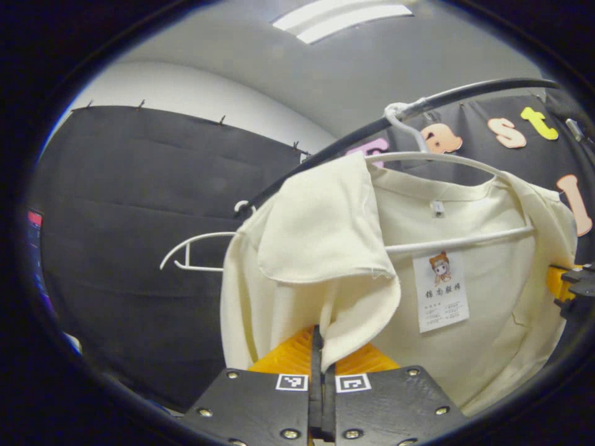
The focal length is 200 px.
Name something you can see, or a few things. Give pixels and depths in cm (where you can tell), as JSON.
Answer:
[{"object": "shirt", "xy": [310, 235], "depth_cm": 12.5}, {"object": "tag", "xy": [440, 291], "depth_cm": 13.4}, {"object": "rail", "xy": [471, 90]}]

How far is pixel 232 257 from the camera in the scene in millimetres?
173

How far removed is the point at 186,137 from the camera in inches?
36.30

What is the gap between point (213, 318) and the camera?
74.1 centimetres

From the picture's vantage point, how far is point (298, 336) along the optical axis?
11.1 cm

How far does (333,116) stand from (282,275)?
8.875 feet

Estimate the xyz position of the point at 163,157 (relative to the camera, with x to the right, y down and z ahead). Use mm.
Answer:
(-709, -383, 805)

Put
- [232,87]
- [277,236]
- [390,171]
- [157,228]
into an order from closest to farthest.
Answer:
[277,236] < [390,171] < [157,228] < [232,87]

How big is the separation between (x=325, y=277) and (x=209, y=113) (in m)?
1.589

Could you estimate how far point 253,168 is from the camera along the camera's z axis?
3.879 ft

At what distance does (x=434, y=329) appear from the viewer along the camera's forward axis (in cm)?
12.0

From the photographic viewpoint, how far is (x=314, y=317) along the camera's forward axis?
122mm

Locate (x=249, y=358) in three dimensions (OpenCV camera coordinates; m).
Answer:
(-0.045, 0.126, 0.125)

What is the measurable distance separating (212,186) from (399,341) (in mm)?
1048

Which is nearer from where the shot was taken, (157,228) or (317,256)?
(317,256)

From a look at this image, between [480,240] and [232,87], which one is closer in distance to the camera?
[480,240]

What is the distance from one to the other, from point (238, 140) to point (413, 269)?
4.323ft

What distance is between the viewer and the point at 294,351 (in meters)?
0.093
